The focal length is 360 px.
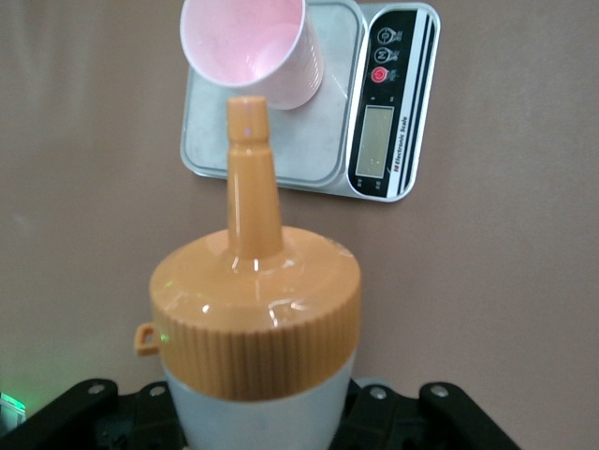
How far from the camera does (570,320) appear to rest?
0.846 ft

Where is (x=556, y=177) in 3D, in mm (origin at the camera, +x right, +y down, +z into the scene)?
(182, -35, 257)

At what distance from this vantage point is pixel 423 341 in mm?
291

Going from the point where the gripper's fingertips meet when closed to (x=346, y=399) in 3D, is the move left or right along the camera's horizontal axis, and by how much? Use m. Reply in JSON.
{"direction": "right", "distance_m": 0.026}

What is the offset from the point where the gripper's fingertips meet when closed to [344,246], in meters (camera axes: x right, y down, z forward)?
(0.047, -0.043, 0.145)

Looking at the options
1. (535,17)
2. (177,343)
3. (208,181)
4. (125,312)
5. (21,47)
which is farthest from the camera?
(21,47)

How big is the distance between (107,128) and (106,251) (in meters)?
0.133

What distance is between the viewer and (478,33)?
0.269 meters

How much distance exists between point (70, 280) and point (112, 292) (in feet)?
0.208

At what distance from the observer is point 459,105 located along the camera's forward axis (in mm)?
276

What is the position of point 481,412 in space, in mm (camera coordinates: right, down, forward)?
(52, 54, 103)

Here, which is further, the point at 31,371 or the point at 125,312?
the point at 31,371

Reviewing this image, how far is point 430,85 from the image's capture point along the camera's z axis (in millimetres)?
282

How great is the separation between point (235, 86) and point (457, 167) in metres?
0.177

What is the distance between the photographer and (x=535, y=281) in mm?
264

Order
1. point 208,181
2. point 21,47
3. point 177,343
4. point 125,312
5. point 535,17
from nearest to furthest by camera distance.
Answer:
point 177,343, point 535,17, point 208,181, point 125,312, point 21,47

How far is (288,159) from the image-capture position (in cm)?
28.4

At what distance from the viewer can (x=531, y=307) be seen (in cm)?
26.6

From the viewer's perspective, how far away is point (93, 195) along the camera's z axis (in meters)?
0.398

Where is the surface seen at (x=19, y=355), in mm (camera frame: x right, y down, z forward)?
(-354, 162, 450)

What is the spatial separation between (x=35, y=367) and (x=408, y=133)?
1.653ft

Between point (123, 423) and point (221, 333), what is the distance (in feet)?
0.202

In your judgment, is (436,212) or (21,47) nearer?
(436,212)

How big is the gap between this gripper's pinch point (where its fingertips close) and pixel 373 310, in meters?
0.157

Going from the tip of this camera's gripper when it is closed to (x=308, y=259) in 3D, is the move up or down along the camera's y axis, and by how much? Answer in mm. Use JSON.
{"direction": "up", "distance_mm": 52}

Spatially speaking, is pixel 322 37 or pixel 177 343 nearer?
pixel 177 343

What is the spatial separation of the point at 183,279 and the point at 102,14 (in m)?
0.428
